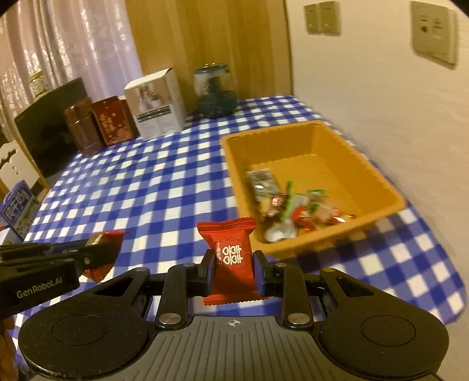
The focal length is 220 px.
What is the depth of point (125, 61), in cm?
119.4
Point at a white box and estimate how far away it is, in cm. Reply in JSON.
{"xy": [155, 102], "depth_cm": 55.3}
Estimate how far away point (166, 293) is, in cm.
6.9
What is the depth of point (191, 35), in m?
0.545
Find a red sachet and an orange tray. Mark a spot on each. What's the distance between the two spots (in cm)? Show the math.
Red sachet: pixel (233, 285), depth: about 13.0 cm
Orange tray: pixel (307, 152), depth: about 43.5 cm
Offset across the image: about 21.9 cm
Depth offset = 43.5 - 13.0 = 30.5 cm
Straight-line distance = sqrt(offset across the image^2 + depth offset^2) = sqrt(21.9^2 + 30.5^2) = 37.5 cm
